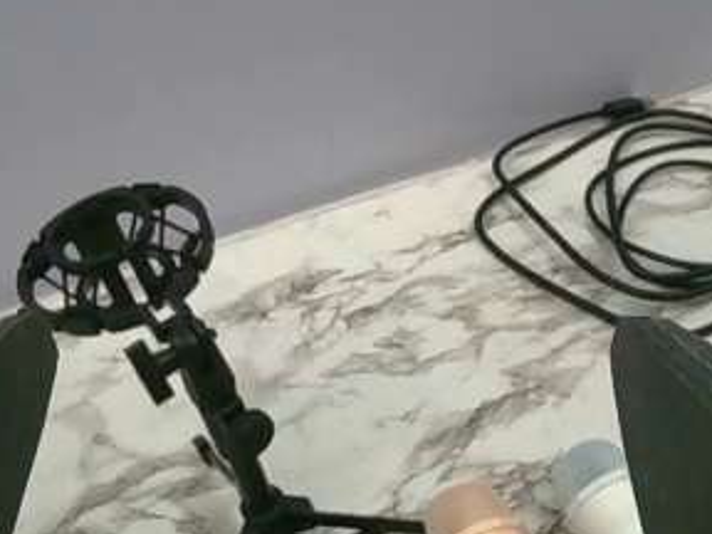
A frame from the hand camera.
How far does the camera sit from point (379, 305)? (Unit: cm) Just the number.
67.6

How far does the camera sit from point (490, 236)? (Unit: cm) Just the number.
70.6

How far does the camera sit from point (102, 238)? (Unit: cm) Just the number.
47.0

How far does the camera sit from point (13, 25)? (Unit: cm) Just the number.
62.2

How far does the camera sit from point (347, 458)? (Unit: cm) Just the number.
58.4

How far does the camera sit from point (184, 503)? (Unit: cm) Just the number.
58.3

